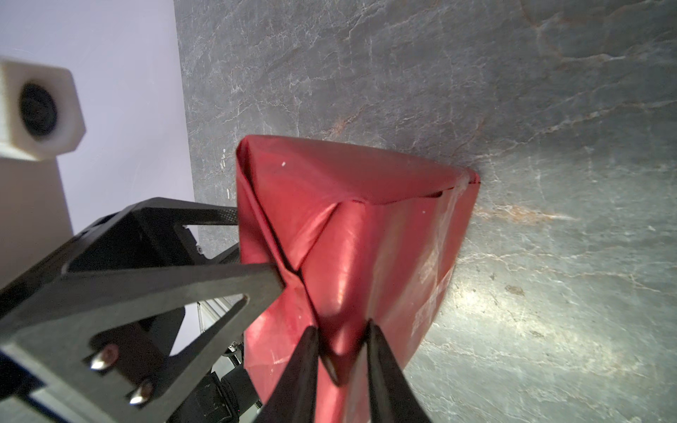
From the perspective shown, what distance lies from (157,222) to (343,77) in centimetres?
18.5

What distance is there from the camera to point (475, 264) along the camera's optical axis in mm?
176

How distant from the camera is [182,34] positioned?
437mm

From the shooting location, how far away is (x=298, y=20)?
0.817 ft

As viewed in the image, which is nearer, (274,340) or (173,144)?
(274,340)

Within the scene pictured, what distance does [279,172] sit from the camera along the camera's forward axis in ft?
0.309

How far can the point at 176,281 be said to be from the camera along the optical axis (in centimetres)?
9.0

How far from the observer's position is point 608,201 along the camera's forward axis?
128 millimetres

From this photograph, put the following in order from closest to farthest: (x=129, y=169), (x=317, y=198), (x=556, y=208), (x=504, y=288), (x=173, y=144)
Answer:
(x=317, y=198) < (x=556, y=208) < (x=504, y=288) < (x=129, y=169) < (x=173, y=144)

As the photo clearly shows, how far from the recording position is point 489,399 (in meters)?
0.185

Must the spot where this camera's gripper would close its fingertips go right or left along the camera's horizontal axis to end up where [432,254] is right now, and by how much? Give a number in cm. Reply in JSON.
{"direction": "right", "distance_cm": 4.8}

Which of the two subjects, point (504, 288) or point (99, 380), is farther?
point (504, 288)

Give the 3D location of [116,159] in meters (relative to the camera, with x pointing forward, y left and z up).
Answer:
(0.444, 0.423, 0.078)

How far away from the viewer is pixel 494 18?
14.6 cm

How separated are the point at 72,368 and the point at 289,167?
0.095 meters

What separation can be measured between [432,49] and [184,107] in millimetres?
502

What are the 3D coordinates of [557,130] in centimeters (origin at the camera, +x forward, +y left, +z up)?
(13.6, -12.3, 3.9)

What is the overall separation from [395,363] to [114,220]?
0.511 ft

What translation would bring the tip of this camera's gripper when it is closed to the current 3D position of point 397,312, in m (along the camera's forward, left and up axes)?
(0.017, -0.027, 0.003)

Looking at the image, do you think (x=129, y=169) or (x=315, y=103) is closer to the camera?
(x=315, y=103)

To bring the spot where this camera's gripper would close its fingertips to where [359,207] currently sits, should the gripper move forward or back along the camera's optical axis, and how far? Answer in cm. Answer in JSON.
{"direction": "back", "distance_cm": 2.3}

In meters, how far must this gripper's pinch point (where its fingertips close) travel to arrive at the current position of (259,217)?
0.057

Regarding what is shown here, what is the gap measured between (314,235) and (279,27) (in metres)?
0.279

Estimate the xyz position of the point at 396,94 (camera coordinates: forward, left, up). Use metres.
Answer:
(0.193, -0.044, 0.083)

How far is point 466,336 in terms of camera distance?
0.618 feet

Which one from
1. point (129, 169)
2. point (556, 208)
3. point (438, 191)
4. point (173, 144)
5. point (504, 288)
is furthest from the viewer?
point (173, 144)

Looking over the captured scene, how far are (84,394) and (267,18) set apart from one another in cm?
33.0
